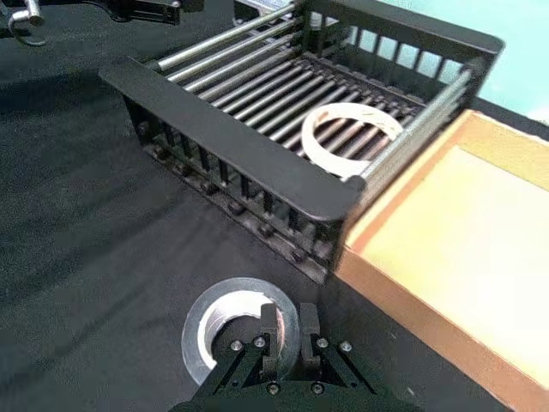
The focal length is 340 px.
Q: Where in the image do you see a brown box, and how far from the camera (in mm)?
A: (463, 249), 254 millimeters
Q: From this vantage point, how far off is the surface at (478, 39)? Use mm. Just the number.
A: 289
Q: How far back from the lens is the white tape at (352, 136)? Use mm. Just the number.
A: 325
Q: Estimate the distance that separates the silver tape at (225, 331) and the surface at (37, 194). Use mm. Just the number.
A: 205
